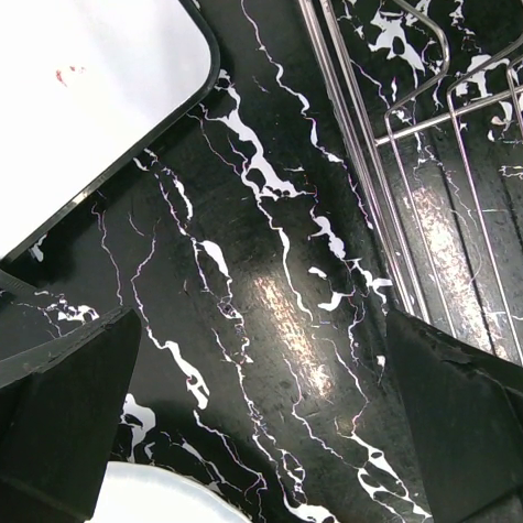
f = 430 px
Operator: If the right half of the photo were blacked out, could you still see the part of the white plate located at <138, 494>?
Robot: Yes.
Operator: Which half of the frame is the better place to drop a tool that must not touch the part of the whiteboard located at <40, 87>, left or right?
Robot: Right.
